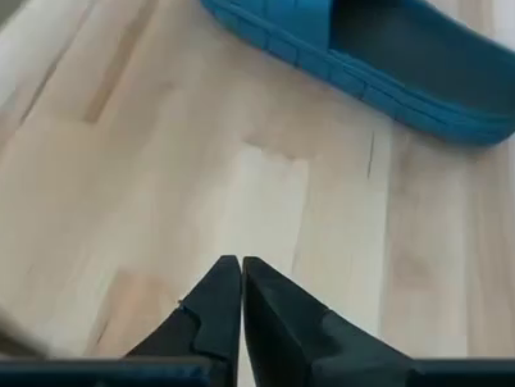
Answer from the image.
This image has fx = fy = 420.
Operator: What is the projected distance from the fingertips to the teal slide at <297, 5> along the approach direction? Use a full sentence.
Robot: In the gripper's forward direction, the gap from the tips to the teal slide at <297, 5> measures 0.167 m.
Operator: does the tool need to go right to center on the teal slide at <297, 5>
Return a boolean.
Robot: True
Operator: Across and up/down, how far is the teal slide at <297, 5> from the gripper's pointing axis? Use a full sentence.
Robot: In the tool frame, pointing the fingers straight at the teal slide at <297, 5> calls for a shift of 0.044 m right and 0.080 m up.
